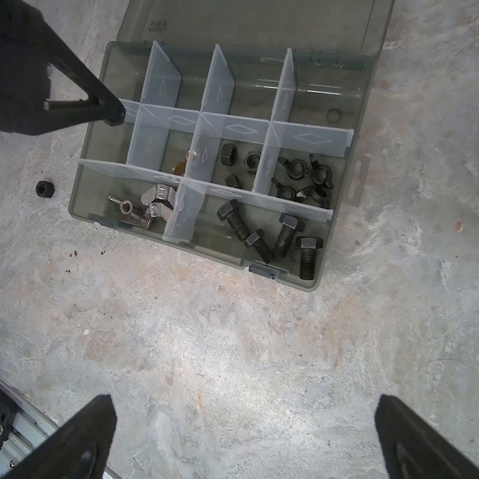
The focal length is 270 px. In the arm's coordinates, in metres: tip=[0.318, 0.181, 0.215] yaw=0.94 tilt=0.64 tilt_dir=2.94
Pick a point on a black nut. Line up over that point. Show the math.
Black nut: pixel (45, 188)
Where the gripper would land: (296, 328)
Error right in the picture: about -0.350 m
Error up in the picture: about 0.174 m
Picture right, in the arm's axes = (cos(yaw), sin(yaw)) = (cos(0.94), sin(0.94)) = (0.590, 0.808)
Picture up, in the arm's axes = (-sin(yaw), cos(yaw)) = (-0.808, 0.590)
Move = error right * picture right + error up * picture up = -0.350 * (0.590, 0.808) + 0.174 * (-0.808, 0.590) = (-0.347, -0.180) m
Target = tip + move = (0.318, 0.181) + (-0.347, -0.180) = (-0.029, 0.001) m
Length of the move = sqrt((-0.347)^2 + (-0.180)^2) = 0.391 m
Lined up already (within 0.02 m)? 0.391 >= 0.02, so no
